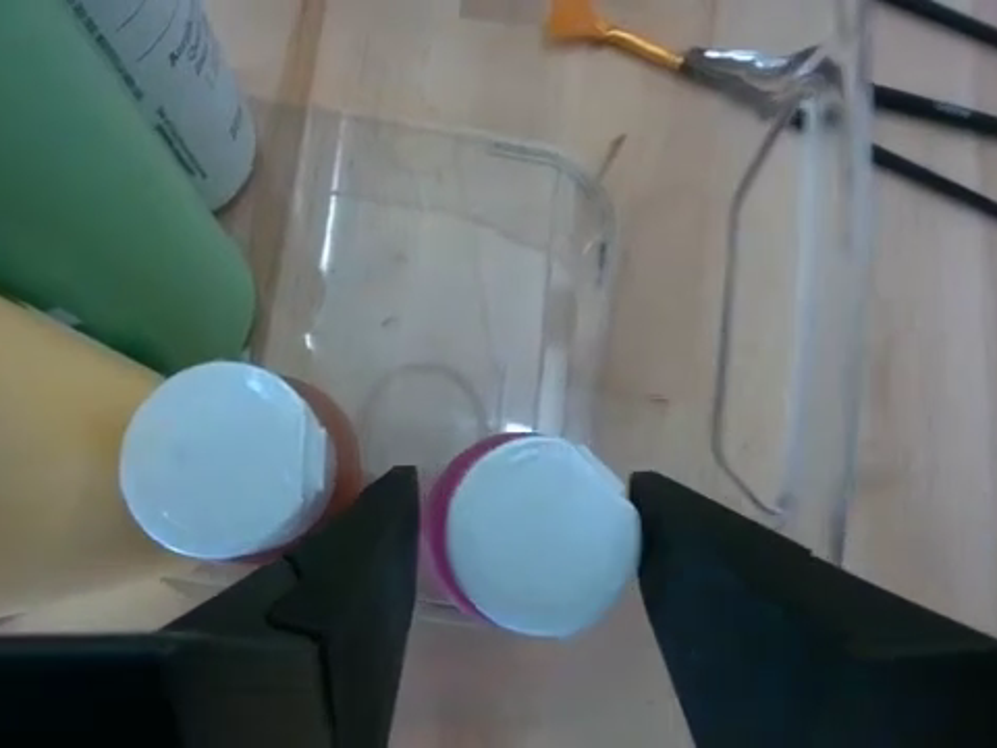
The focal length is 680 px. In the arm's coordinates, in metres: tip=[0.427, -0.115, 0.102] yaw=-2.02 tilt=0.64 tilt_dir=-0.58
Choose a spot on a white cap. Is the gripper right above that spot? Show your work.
White cap: pixel (534, 528)
Where the gripper would land: (527, 497)
Gap right in the picture ≈ -0.001 m
Gap up in the picture ≈ -0.006 m
Picture right, in the arm's axes = (cos(yaw), sin(yaw)) = (cos(-2.02), sin(-2.02)) = (-0.434, -0.901)
Picture up, in the arm's axes = (-sin(yaw), cos(yaw)) = (0.901, -0.434)
Move = gap right * picture right + gap up * picture up = -0.001 * (-0.434, -0.901) + (-0.006) * (0.901, -0.434) = (-0.005, 0.004) m
New position = tip + move = (0.427, -0.115) + (-0.005, 0.004) = (0.422, -0.111) m
Length of the move = sqrt((-0.005)^2 + 0.004^2) = 0.006 m
Lined up (within 0.02 m)? 0.006 < 0.02, so yes
